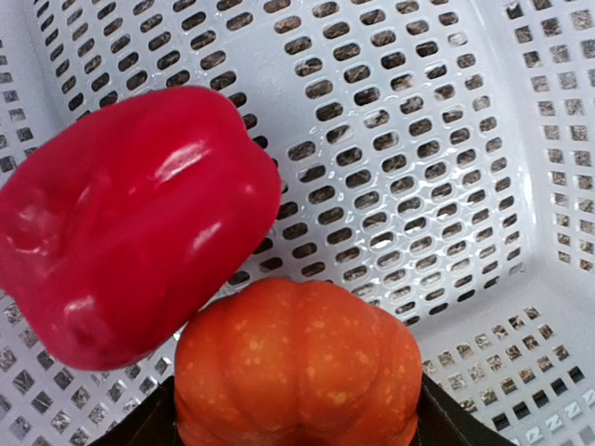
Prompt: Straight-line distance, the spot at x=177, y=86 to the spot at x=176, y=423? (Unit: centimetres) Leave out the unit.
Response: 9.4

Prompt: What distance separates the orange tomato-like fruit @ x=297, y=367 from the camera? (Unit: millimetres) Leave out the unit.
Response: 64

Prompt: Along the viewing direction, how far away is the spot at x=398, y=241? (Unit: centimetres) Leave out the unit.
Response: 13.1

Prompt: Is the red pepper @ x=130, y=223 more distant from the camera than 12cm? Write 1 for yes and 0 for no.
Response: 0

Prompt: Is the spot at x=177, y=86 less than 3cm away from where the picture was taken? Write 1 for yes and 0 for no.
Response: 0

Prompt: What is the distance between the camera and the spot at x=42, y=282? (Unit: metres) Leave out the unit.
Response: 0.063

